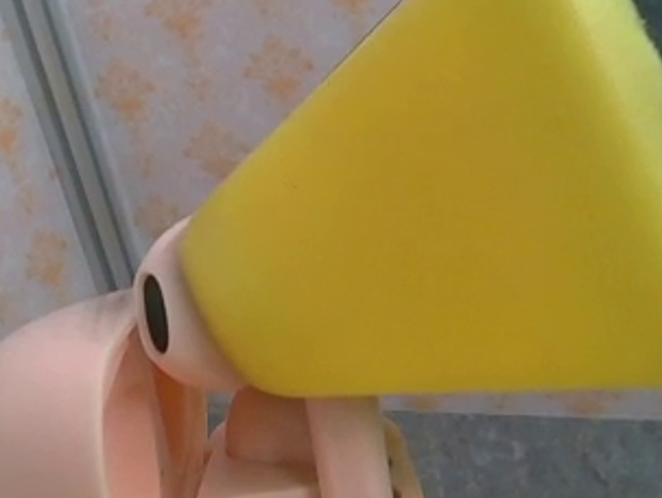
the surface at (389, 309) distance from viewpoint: 6.1 centimetres
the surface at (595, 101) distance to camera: 5.1 centimetres
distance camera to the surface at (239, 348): 6.7 centimetres
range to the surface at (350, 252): 6.1 centimetres
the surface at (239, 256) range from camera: 6.4 centimetres
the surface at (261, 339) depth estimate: 6.6 centimetres
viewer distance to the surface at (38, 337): 6.4 centimetres
